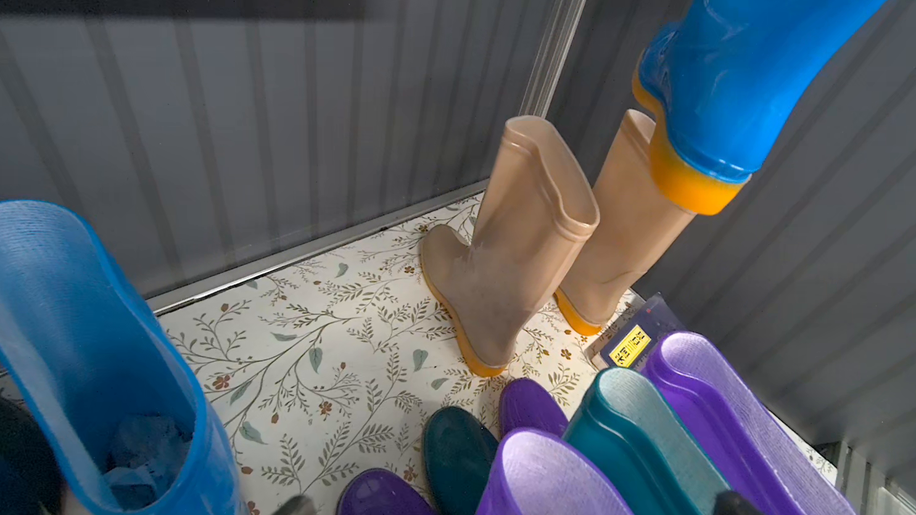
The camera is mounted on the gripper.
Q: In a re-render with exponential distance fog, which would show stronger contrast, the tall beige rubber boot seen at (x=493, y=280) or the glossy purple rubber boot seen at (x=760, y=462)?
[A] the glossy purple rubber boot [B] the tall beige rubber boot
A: [A]
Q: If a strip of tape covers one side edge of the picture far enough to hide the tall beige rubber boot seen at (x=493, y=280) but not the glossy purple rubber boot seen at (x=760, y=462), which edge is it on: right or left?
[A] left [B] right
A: [A]
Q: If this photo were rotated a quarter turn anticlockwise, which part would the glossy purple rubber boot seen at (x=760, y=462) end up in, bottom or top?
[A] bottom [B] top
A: [B]
